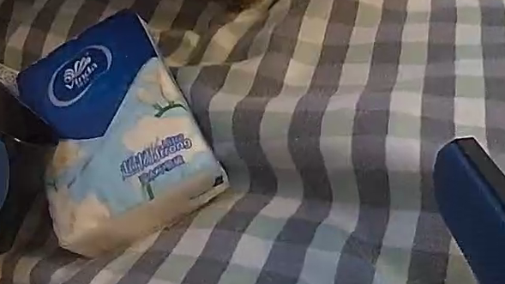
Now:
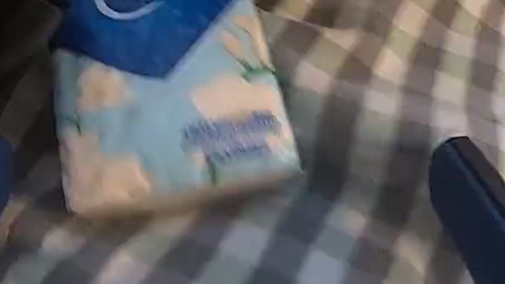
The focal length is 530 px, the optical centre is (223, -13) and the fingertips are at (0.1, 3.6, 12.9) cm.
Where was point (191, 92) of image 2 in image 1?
[121, 138]
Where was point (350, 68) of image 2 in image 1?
[260, 86]
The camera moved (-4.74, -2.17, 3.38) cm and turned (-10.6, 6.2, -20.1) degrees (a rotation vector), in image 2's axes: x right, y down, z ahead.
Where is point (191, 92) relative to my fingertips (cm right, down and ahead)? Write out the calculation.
Same point in image 1: (121, 138)
Lens distortion: small
Without the rotation = (121, 138) rotated by (10.6, -6.2, 20.1) degrees = (35, -13)
Disparity in x = 35 - 191 = -156 px
Pixels from centre = 35 - 223 = -188 px
Depth = (focal length × move right - pixels from centre × move ahead) / disparity = (530 × (-4.74) - (-188) × 3.38) / (-156) = (-2512.2 - (-635.44)) / (-156) = -1876.76 / (-156) = 12.0 cm
Right of the camera = (x - centre x) × depth / focal length = (191 - 223) × 12.0 / 530 = -0.7 cm
Down from the camera = (y - centre y) × depth / focal length = (92 - (-13)) × 12.0 / 530 = 2.4 cm
From the fingertips = (right, down, depth) - fingertips = (-0.7, 2.4, 12.0) - (0.1, 3.6, 12.9) = (-0.8, -1.2, -0.9) cm
Between the fingers? maybe
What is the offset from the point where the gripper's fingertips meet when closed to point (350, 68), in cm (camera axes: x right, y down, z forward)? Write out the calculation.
Same point in image 1: (260, 86)
Lens distortion: small
Without the rotation = (260, 86) rotated by (10.6, -6.2, 20.1) degrees = (185, -15)
Disparity in x = 185 - 350 = -165 px
Pixels from centre = 185 - 223 = -38 px
Depth = (focal length × move right - pixels from centre × move ahead) / disparity = (530 × (-4.74) - (-38) × 3.38) / (-165) = (-2512.2 - (-128.44)) / (-165) = -2383.76 / (-165) = 14.4 cm
Right of the camera = (x - centre x) × depth / focal length = (350 - 223) × 14.4 / 530 = 3.5 cm
Down from the camera = (y - centre y) × depth / focal length = (68 - (-13)) × 14.4 / 530 = 2.2 cm
From the fingertips = (right, down, depth) - fingertips = (3.5, 2.2, 14.4) - (0.1, 3.6, 12.9) = (3.4, -1.4, 1.5) cm
Between the fingers? no
